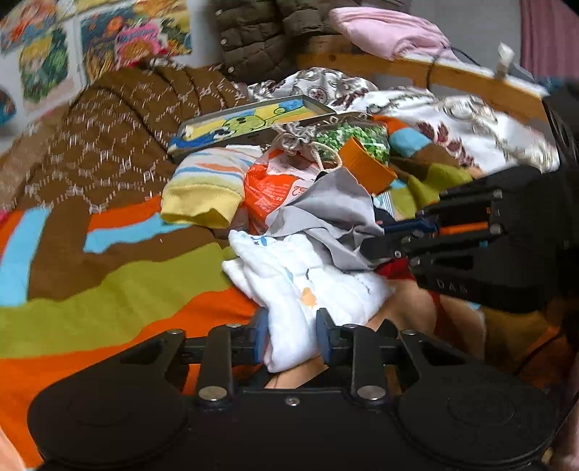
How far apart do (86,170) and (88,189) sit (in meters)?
0.116

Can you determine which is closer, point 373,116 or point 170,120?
point 373,116

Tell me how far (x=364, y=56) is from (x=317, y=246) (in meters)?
0.707

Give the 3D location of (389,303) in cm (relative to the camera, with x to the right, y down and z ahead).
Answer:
(7.7, 4.2, 20.8)

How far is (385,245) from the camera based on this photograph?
204 mm

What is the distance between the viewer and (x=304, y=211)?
0.251 meters

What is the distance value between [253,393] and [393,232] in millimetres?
176

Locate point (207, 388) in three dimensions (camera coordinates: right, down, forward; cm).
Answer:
(-2.2, 3.5, 6.1)

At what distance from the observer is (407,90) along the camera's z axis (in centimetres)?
51.8

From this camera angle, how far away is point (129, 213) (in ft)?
1.159

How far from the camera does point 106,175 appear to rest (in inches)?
17.33

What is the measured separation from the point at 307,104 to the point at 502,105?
1.695 ft

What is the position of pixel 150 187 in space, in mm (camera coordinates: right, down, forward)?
(-256, -115, 428)

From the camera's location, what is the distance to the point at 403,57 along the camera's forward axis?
0.540 meters

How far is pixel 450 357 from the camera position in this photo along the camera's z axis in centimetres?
7.3

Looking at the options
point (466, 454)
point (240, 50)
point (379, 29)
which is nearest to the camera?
point (466, 454)

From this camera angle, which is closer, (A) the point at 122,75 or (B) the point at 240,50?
(A) the point at 122,75

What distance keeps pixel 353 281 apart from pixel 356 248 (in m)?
0.034

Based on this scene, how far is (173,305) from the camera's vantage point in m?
0.216

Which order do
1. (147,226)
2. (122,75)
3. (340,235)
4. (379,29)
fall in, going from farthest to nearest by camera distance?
(122,75), (379,29), (147,226), (340,235)

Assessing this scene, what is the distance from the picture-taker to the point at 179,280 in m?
0.232

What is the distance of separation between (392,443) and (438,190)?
39.9cm

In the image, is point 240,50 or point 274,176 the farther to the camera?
point 240,50
